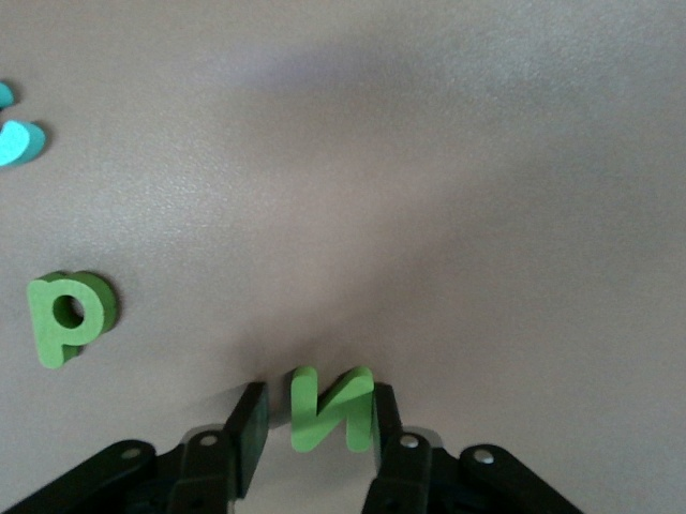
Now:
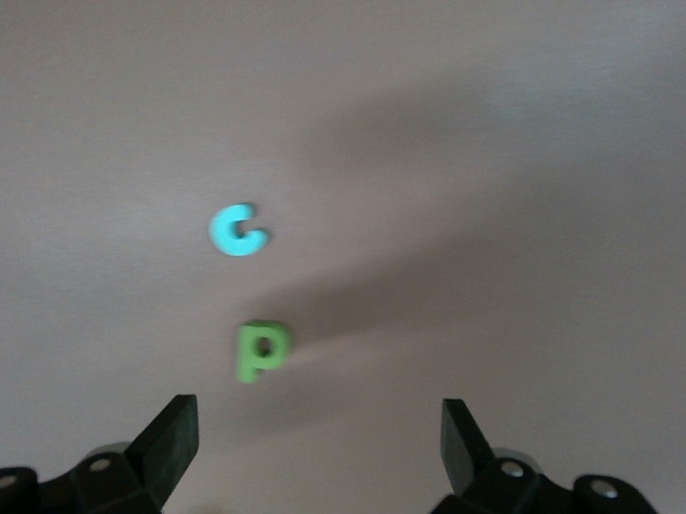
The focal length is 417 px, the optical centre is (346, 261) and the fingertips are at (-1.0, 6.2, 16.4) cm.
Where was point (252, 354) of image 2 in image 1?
[56, 322]
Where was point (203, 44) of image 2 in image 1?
out of view
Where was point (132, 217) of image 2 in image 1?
out of view
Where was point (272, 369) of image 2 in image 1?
[87, 346]
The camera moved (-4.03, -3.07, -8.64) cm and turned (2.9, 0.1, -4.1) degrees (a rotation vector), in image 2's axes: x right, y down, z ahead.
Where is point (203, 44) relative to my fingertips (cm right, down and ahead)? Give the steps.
In image 1: out of view, so can't triangulate
Depth ≈ 20.3 cm
Right of the camera ≈ -7.1 cm
Down from the camera ≈ -10.7 cm
From the fingertips = (right, down, depth) − fingertips = (-7.1, -10.7, 20.3) − (-1.0, 6.2, 16.4) = (-6.1, -16.9, 3.9) cm
Would the fingertips close on that exact spot? no
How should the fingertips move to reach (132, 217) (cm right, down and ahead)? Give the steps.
In image 1: out of view, so can't triangulate
Depth ≈ 21.9 cm
Right of the camera = (x − centre x) × depth / focal length = (132 − 346) × 21.9 / 417 = -11.2 cm
Down from the camera = (y − centre y) × depth / focal length = (217 − 261) × 21.9 / 417 = -2.3 cm
From the fingertips = (right, down, depth) − fingertips = (-11.2, -2.3, 21.9) − (-1.0, 6.2, 16.4) = (-10.2, -8.5, 5.5) cm
Would the fingertips close on that exact spot? no
